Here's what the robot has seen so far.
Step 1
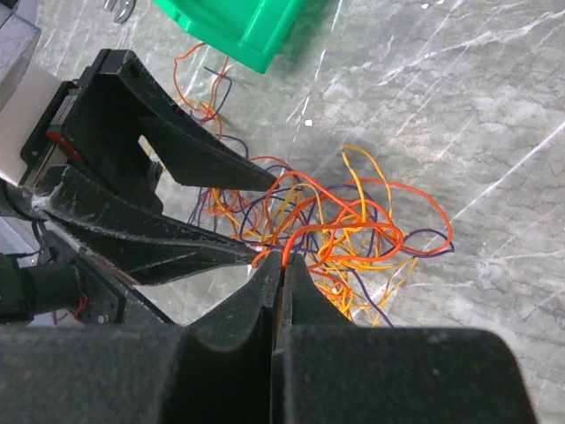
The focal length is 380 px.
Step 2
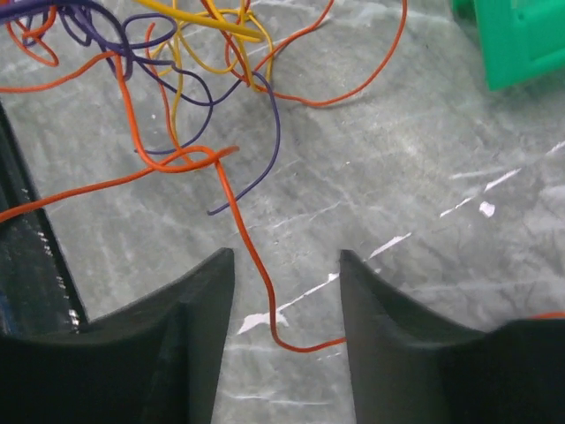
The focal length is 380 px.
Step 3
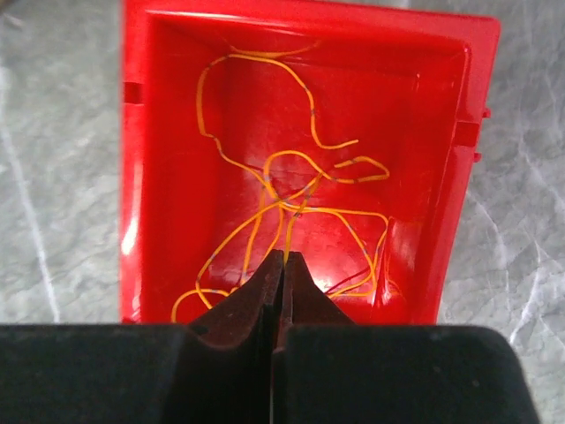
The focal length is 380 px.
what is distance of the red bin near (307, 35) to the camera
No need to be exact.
That's 0.12 metres.
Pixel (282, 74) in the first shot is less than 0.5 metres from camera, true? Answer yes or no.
Yes
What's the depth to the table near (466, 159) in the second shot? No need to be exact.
Roughly 0.18 metres from the viewpoint.
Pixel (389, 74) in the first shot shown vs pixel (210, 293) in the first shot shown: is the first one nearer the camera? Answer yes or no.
Yes
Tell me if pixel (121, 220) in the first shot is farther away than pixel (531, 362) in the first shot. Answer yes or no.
No
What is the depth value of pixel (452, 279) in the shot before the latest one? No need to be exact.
Its depth is about 0.18 metres.
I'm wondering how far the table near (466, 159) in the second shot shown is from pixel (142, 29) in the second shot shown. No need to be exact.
Roughly 0.22 metres.
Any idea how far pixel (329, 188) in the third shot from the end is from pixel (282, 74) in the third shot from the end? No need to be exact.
~0.11 metres
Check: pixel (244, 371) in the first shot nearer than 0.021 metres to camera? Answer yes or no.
No
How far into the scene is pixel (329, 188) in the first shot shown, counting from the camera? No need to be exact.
Close to 0.32 metres.
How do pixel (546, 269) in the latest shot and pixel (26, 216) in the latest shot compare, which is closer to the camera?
It's pixel (546, 269) in the latest shot.
